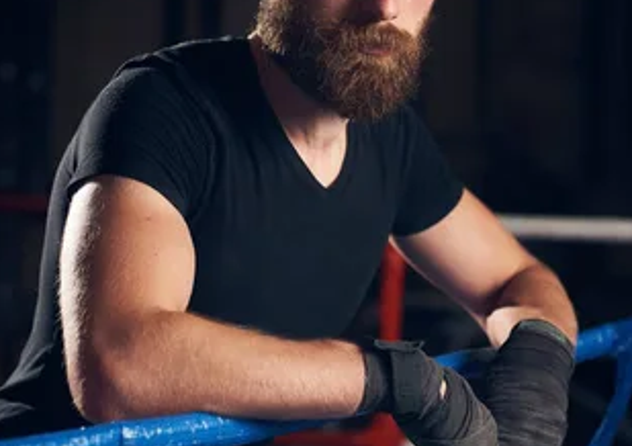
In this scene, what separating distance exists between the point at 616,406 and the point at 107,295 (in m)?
0.64

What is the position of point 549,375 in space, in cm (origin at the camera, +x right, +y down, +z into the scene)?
(23, 15, 153)

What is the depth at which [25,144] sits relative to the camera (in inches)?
222

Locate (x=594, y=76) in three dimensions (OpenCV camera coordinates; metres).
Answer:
(1.61, -0.84, 8.73)

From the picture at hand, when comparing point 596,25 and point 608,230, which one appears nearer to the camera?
point 608,230

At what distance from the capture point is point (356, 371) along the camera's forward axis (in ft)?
4.19

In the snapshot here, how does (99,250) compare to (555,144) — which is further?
(555,144)

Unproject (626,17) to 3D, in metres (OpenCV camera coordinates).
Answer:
(1.79, -1.18, 8.66)

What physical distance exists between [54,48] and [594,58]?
3.91 metres

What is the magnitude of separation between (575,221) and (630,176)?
20.5 feet

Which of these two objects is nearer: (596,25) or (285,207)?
(285,207)

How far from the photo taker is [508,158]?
819 cm

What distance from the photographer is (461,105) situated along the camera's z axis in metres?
8.84

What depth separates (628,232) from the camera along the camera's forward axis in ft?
7.80

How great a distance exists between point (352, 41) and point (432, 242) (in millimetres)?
430

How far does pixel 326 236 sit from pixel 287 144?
117mm

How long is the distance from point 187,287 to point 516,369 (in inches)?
13.7

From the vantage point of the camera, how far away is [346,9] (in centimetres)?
159

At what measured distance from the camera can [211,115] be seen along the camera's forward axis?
1572 millimetres

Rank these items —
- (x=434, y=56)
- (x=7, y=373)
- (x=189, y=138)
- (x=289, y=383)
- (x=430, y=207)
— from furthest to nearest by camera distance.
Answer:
(x=434, y=56) → (x=7, y=373) → (x=430, y=207) → (x=189, y=138) → (x=289, y=383)

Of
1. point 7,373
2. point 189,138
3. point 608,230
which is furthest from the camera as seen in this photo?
point 7,373

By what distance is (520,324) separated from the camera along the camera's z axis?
1.63 metres

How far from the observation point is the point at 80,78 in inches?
239
